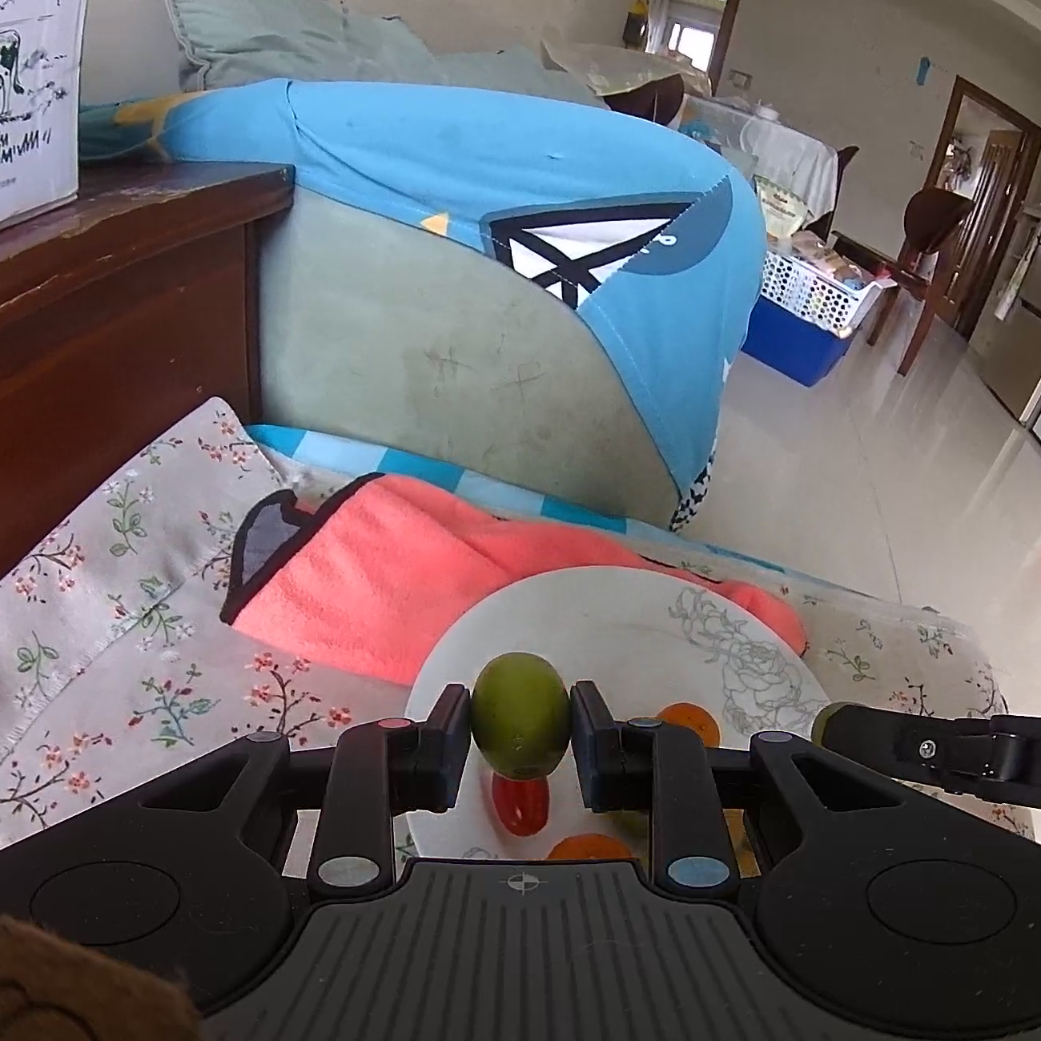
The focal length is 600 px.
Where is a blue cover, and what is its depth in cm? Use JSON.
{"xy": [485, 241], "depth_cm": 29.9}
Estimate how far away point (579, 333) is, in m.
0.32
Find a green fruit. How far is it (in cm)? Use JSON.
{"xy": [521, 713], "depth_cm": 13.4}
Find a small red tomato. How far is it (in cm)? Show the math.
Location: (521, 805)
Edges: (492, 803), (549, 810)
Span in pixels = sqrt((549 - 492)^2 + (810 - 803)^2) = 57 px
True span: about 2.0 cm
Distance from the camera = focal length * true span / span in pixels = 600 * 2.0 / 57 = 21.1 cm
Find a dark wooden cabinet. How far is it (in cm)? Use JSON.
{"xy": [45, 337], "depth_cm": 19.1}
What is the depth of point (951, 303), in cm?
353.0
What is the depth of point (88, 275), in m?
0.19
